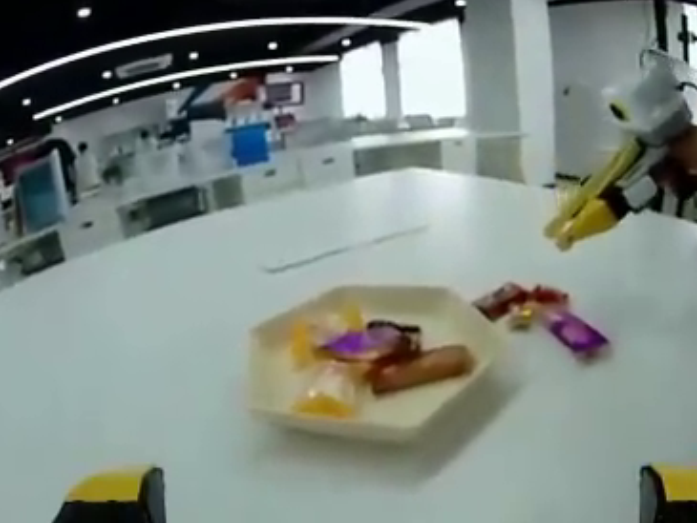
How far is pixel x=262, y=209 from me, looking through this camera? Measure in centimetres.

107.5 cm

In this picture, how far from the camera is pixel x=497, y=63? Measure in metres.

3.810 m

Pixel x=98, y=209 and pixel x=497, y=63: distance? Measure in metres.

3.963 m

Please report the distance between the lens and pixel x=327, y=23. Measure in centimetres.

572.9 cm

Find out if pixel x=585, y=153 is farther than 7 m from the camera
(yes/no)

no

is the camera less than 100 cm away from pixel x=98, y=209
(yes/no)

no

